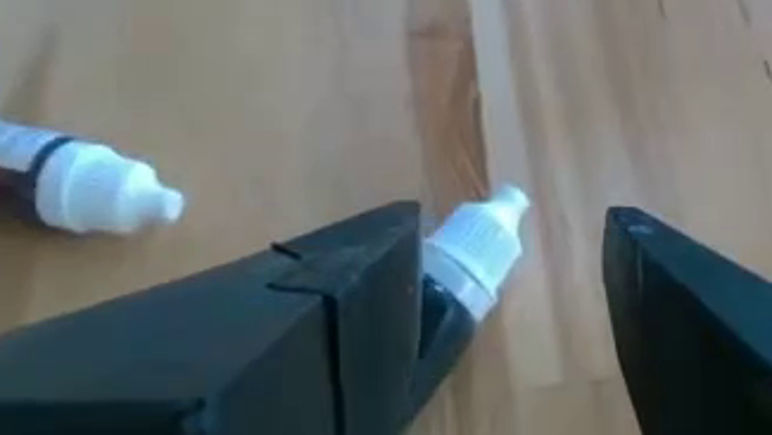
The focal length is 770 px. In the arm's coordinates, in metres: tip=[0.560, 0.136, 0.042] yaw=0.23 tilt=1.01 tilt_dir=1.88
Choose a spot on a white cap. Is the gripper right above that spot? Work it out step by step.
White cap: at (473, 248)
Spot straight below the gripper: (534, 340)
Gap right in the picture ≈ -0.010 m
Gap up in the picture ≈ 0.011 m
Picture right, in the arm's axes = (cos(yaw), sin(yaw)) = (cos(0.23), sin(0.23)) = (0.974, 0.228)
Picture up, in the arm's axes = (-sin(yaw), cos(yaw)) = (-0.228, 0.974)
Move = gap right × picture right + gap up × picture up = -0.010 × (0.974, 0.228) + 0.011 × (-0.228, 0.974) = (-0.012, 0.008) m
Target = tip + move = (0.560, 0.136) + (-0.012, 0.008) = (0.548, 0.144) m
Distance to move = √((-0.012)² + 0.008²) = 0.014 m
Lined up (within 0.02 m)? 0.014 < 0.02, so yes
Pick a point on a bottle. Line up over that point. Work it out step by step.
Bottle: at (32, 174)
Spot straight below the gripper: (534, 340)
Gap right in the picture ≈ -0.095 m
Gap up in the picture ≈ 0.027 m
Picture right, in the arm's axes = (cos(yaw), sin(yaw)) = (cos(0.23), sin(0.23)) = (0.974, 0.228)
Picture up, in the arm's axes = (-sin(yaw), cos(yaw)) = (-0.228, 0.974)
Move = gap right × picture right + gap up × picture up = -0.095 × (0.974, 0.228) + 0.027 × (-0.228, 0.974) = (-0.099, 0.005) m
Target = tip + move = (0.560, 0.136) + (-0.099, 0.005) = (0.461, 0.141) m
Distance to move = √((-0.099)² + 0.005²) = 0.099 m
Lined up already (within 0.02 m)? 0.099 ≥ 0.02, so no
